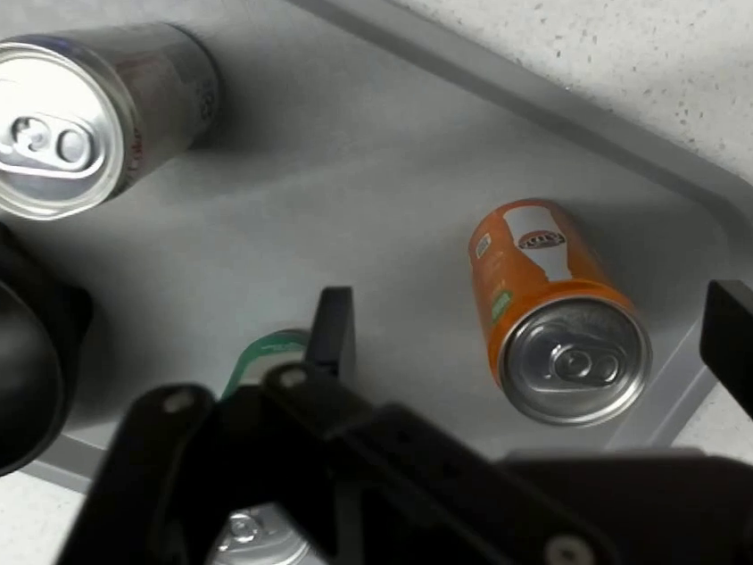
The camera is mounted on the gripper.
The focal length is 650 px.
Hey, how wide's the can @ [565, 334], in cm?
I'd say 5.1 centimetres.
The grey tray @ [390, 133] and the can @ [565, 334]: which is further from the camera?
The grey tray is deeper.
